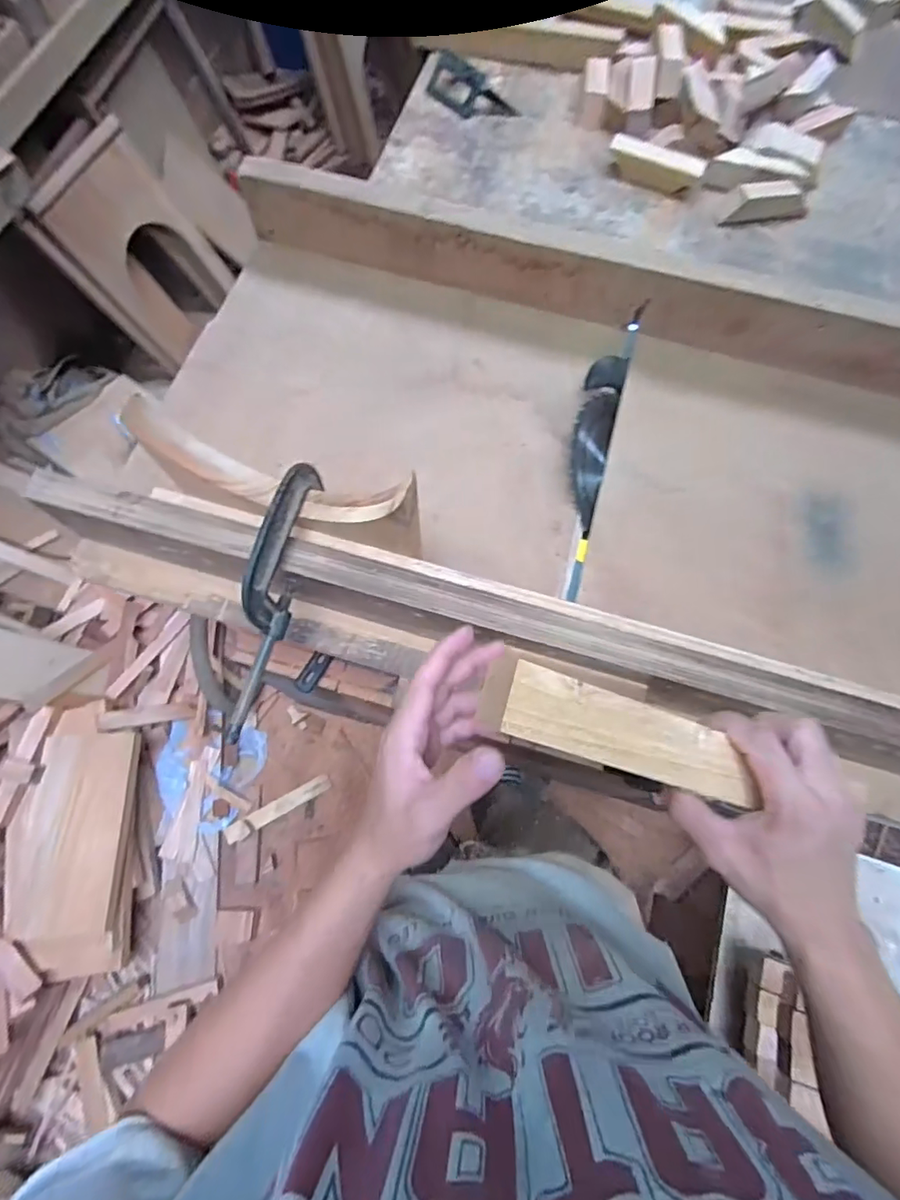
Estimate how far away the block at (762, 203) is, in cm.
92.0
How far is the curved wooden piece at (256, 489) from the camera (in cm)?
51.5
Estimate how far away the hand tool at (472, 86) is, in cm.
98.8
